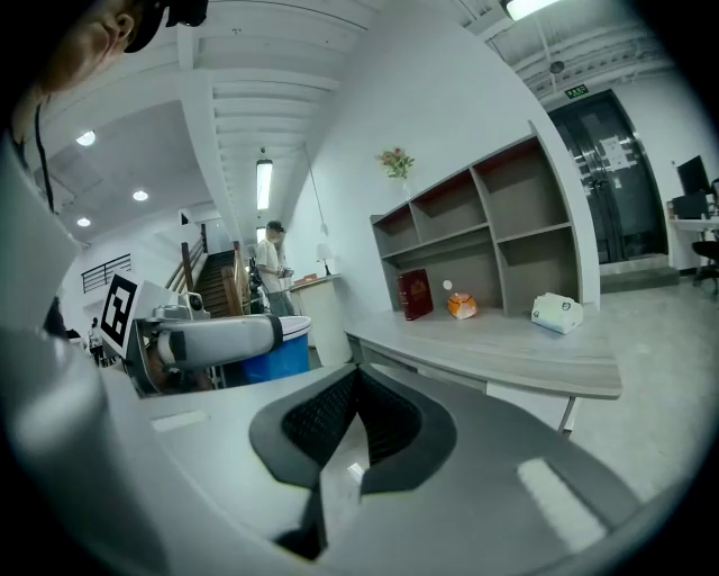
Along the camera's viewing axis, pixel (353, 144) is 1124 millimetres out.
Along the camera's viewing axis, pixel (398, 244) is 1023 millimetres out.
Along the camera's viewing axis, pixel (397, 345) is 588 millimetres out.
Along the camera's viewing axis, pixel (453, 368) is 373 millimetres out.
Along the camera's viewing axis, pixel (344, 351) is 1374 millimetres out.
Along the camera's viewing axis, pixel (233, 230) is 3090 millimetres out.
